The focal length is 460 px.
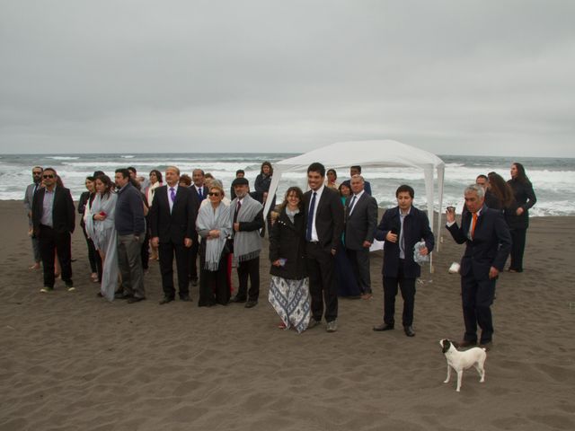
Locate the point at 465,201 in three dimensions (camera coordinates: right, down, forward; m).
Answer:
(1.61, -0.13, 4.18)

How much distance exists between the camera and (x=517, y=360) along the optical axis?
395cm

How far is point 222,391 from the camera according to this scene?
139 inches

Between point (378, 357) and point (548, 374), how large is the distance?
1.33 m

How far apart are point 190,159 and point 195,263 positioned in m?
55.2

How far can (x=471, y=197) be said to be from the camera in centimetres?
401

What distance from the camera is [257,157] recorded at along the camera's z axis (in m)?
66.9

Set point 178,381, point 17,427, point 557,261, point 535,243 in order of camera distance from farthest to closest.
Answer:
point 535,243, point 557,261, point 178,381, point 17,427

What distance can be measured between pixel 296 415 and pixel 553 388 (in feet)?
6.27

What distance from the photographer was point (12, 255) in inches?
355

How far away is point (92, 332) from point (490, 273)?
13.4 ft

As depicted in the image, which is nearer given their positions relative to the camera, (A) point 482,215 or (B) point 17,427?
(B) point 17,427

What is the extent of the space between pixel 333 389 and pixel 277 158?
55539 mm

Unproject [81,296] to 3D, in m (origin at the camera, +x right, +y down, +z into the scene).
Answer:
(-2.85, 1.12, 6.40)

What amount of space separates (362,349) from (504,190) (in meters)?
3.37

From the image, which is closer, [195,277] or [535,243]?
[195,277]

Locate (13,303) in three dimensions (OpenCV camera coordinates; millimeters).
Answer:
(-3632, 1171, 6125)

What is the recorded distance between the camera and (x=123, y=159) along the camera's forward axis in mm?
59156

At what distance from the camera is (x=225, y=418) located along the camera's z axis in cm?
311

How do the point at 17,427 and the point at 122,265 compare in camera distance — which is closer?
the point at 17,427

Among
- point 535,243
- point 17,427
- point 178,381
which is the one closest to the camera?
point 17,427

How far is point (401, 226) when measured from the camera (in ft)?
14.7

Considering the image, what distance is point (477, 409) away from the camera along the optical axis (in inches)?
121
